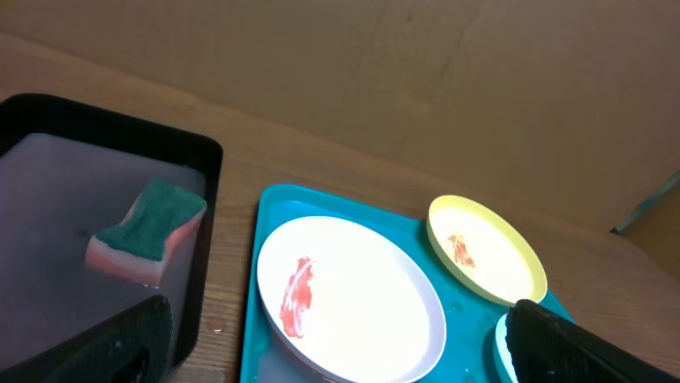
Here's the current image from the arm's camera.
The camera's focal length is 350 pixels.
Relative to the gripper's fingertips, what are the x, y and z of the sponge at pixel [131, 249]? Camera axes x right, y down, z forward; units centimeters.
[-14.9, 0.7, 14.9]
